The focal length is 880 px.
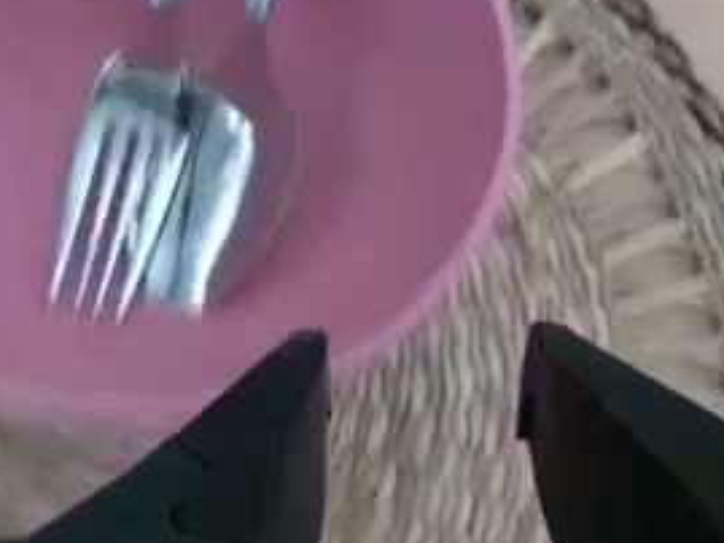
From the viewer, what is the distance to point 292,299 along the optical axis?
0.200 meters

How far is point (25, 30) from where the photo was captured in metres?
0.215

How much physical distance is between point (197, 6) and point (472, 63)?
0.069m

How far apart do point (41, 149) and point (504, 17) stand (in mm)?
122

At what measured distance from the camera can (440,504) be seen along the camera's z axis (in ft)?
0.741

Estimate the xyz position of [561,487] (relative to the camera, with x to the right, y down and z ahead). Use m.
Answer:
(0.021, 0.023, 0.094)

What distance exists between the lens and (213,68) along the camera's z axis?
20.8cm

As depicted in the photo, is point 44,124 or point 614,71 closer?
point 44,124

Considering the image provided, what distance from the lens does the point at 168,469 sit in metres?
0.069

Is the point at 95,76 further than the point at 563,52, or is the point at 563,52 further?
the point at 563,52

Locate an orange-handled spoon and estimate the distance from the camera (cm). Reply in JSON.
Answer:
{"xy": [238, 127], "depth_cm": 20.8}

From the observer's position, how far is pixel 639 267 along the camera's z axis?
261 mm

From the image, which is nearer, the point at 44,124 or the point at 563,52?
the point at 44,124

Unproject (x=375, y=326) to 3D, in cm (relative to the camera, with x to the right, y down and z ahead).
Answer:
(0.2, 1.0, 16.4)

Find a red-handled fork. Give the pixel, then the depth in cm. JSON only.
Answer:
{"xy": [130, 151], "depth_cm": 20.9}

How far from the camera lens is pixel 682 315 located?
26.1 centimetres

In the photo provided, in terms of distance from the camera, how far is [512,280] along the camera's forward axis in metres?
0.248

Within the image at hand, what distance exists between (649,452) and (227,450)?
3.5 centimetres

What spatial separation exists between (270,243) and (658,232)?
0.399 feet
